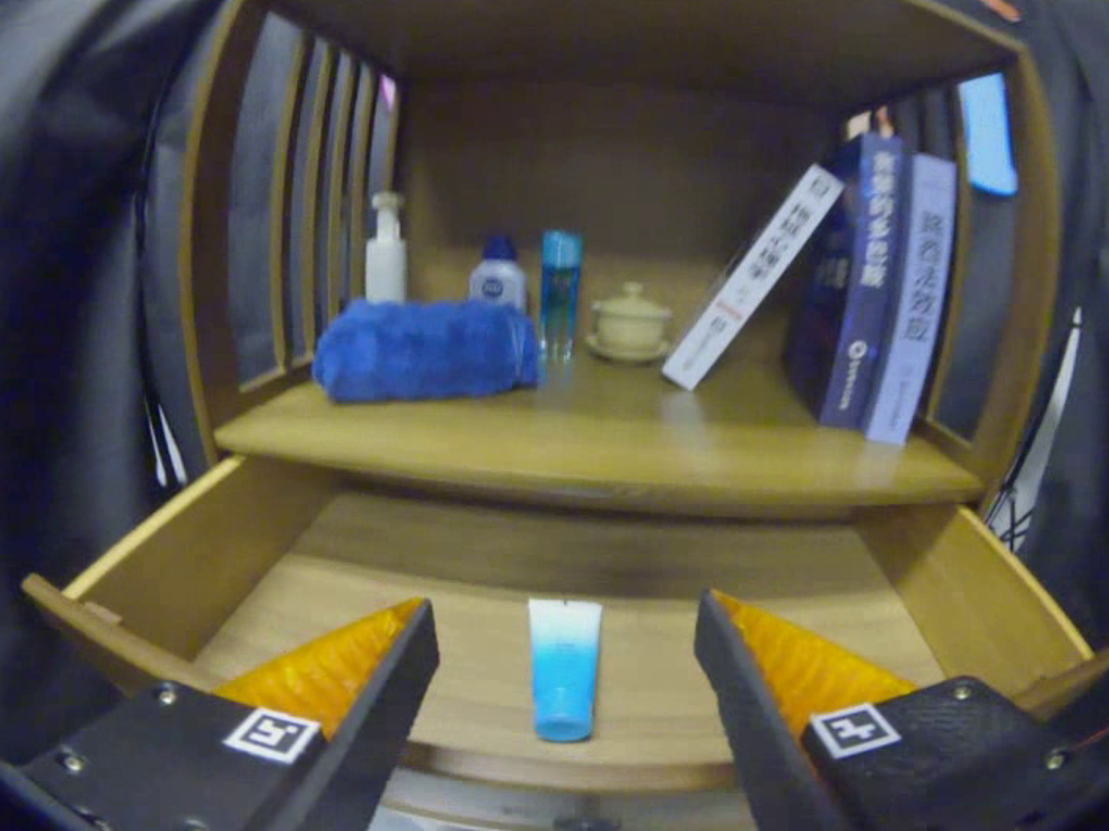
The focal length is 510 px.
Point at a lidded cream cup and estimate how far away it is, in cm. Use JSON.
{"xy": [632, 319], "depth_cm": 51.2}
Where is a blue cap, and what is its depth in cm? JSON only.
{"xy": [500, 247], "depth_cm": 53.5}
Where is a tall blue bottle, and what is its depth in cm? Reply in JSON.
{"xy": [561, 289], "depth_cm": 52.4}
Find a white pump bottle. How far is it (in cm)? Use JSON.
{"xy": [385, 250], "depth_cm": 49.2}
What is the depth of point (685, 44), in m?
0.352
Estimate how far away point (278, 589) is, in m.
0.306
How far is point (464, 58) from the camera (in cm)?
41.1
